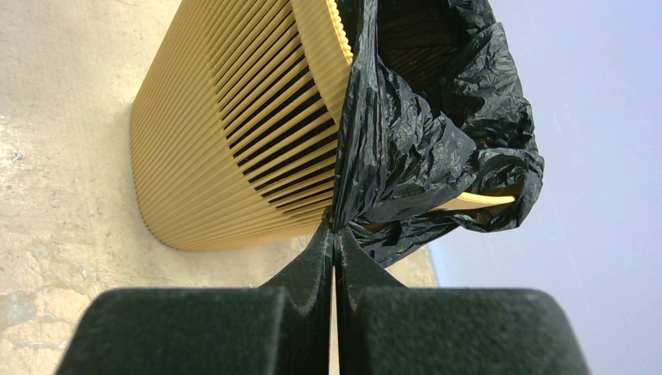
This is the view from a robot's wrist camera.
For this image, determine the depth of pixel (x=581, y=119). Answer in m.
0.551
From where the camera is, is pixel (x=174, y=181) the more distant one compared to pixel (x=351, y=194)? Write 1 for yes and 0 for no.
1
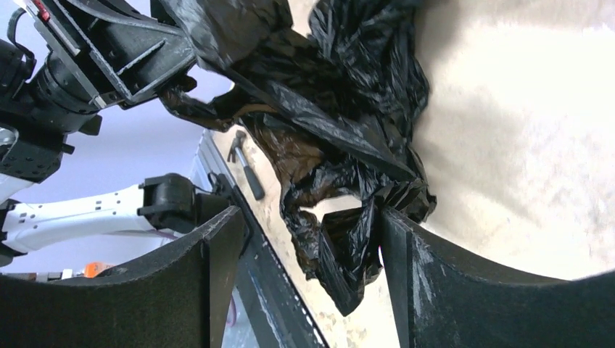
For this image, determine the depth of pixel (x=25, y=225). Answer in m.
0.452
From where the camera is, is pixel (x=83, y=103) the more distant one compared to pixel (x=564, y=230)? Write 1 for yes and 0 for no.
1
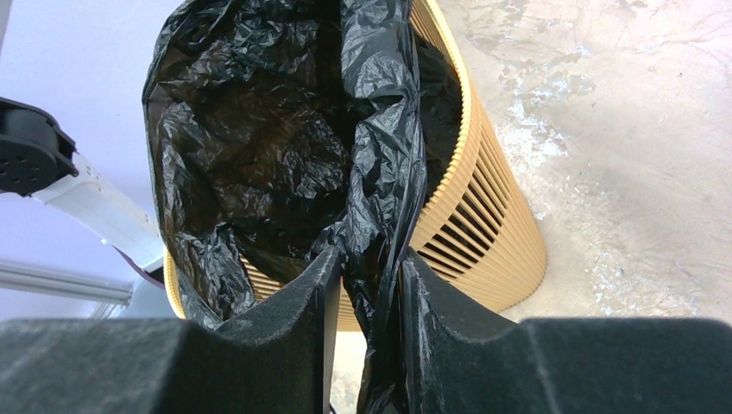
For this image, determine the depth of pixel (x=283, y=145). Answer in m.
0.334
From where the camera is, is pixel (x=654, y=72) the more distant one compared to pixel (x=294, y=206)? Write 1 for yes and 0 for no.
1
